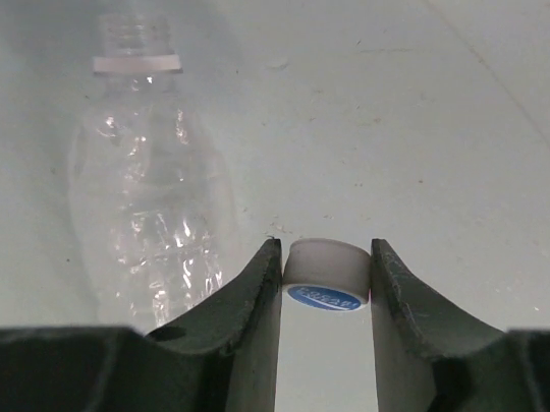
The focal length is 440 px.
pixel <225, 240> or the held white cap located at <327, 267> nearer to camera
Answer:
the held white cap located at <327, 267>
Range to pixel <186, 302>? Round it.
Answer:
roughly 0.25 metres
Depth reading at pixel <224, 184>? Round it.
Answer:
roughly 0.22 metres
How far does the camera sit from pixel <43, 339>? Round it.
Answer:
roughly 0.04 metres
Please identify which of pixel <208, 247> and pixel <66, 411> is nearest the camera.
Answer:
pixel <66, 411>
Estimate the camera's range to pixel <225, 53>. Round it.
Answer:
roughly 0.20 metres
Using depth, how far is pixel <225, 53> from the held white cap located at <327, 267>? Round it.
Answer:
roughly 0.12 metres
